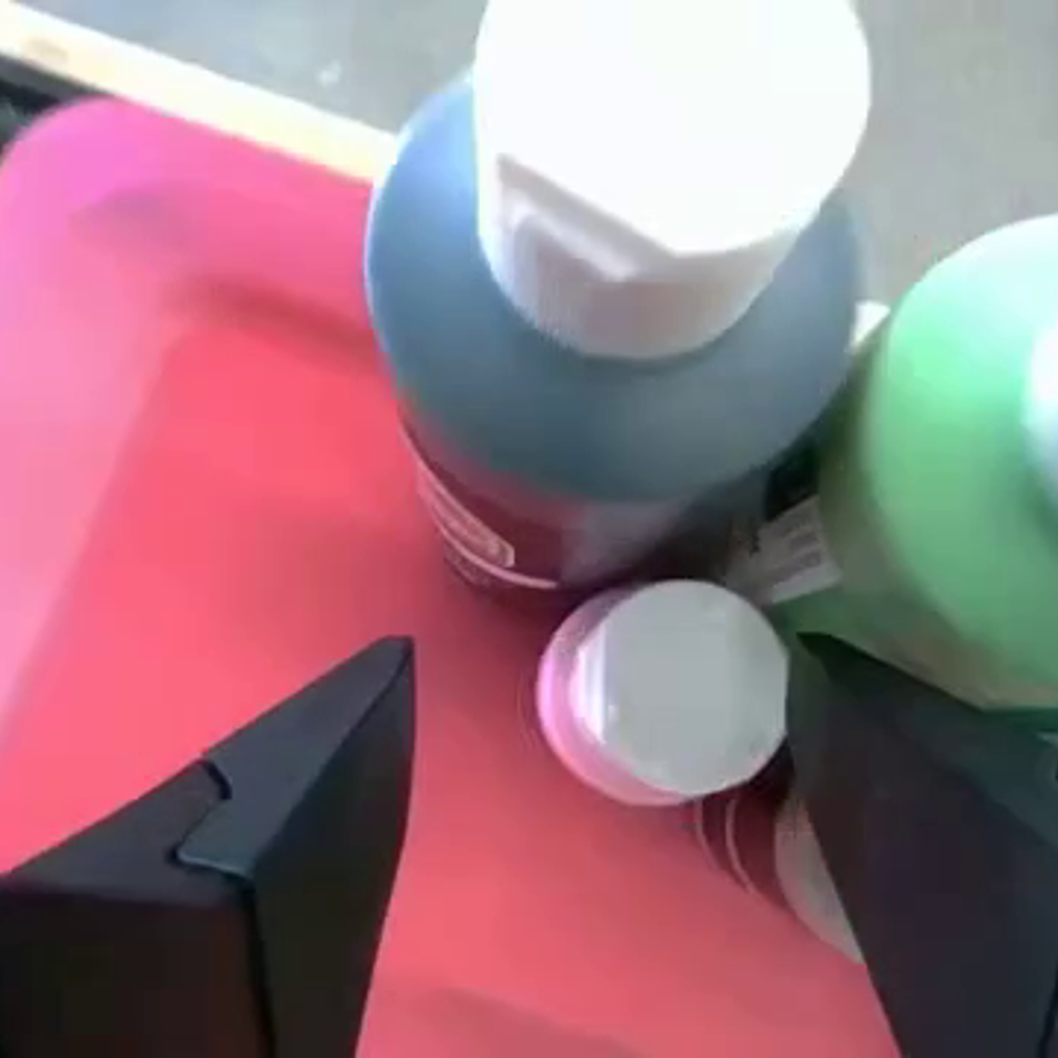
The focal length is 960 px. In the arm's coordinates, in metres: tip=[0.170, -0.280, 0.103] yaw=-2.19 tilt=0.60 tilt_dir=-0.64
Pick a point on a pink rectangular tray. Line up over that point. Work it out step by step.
Pink rectangular tray: at (66, 504)
Where the gripper would land: (615, 689)
Error right in the picture ≈ -0.117 m
Error up in the picture ≈ 0.048 m
Picture right, in the arm's axes = (cos(yaw), sin(yaw)) = (cos(-2.19), sin(-2.19)) = (-0.580, -0.814)
Picture up, in the arm's axes = (-sin(yaw), cos(yaw)) = (0.814, -0.580)
Move = error right × picture right + error up × picture up = -0.117 × (-0.580, -0.814) + 0.048 × (0.814, -0.580) = (0.107, 0.067) m
Target = tip + move = (0.170, -0.280) + (0.107, 0.067) = (0.277, -0.213) m
Distance to move = √(0.107² + 0.067²) = 0.126 m
Lined up before moving (within 0.02 m)? 0.126 ≥ 0.02, so no
